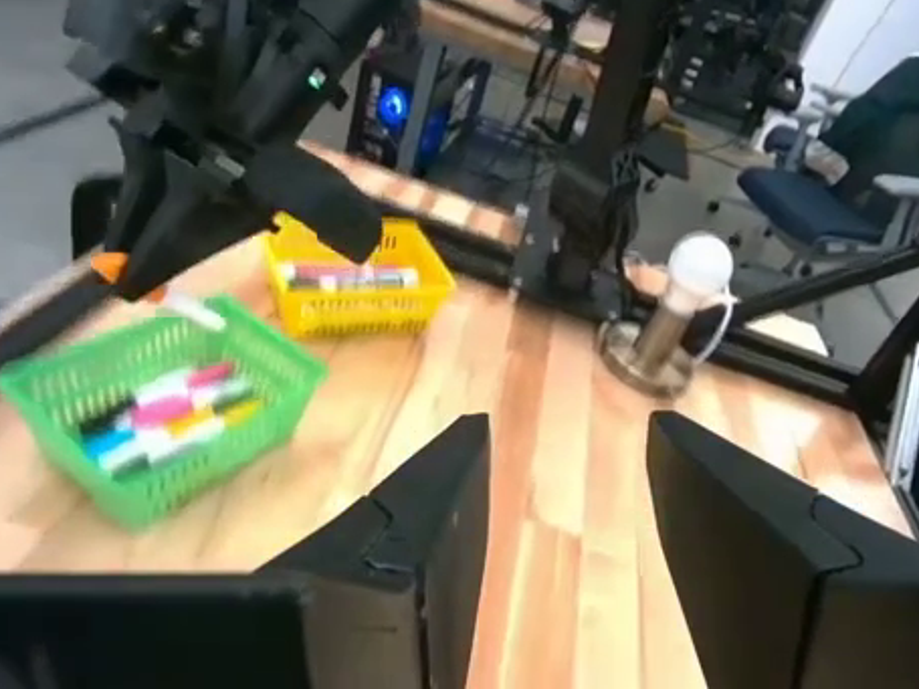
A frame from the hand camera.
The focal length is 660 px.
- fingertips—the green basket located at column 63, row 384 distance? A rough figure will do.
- ~0.40m
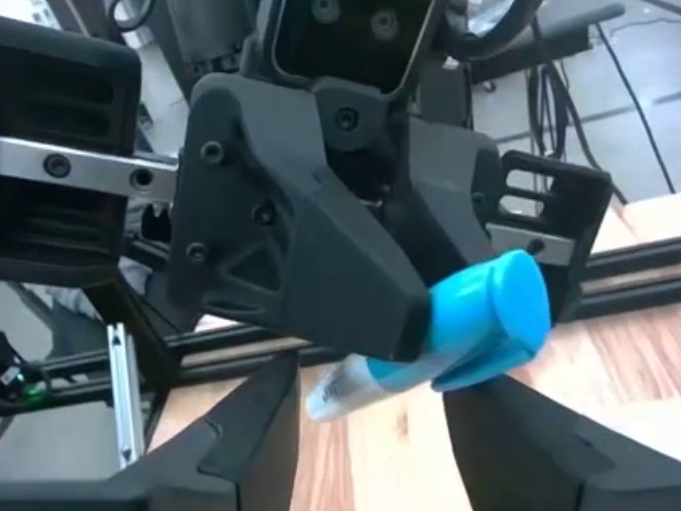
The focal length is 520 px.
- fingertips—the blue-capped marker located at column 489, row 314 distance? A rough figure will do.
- ~0.04m
